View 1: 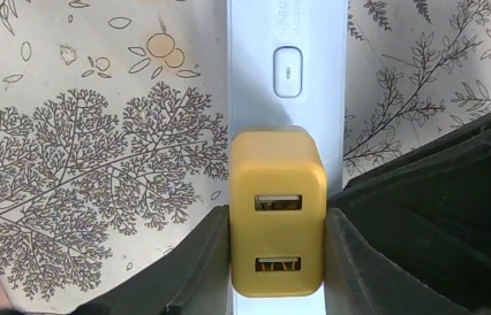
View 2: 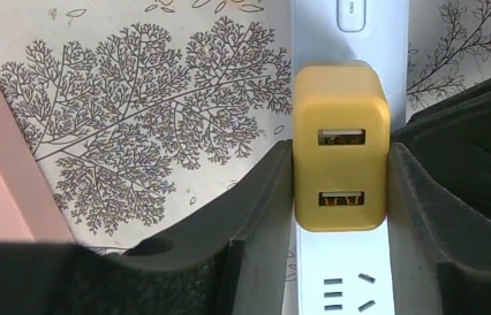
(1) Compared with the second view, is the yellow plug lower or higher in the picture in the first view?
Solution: lower
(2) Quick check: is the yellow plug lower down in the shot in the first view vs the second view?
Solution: yes
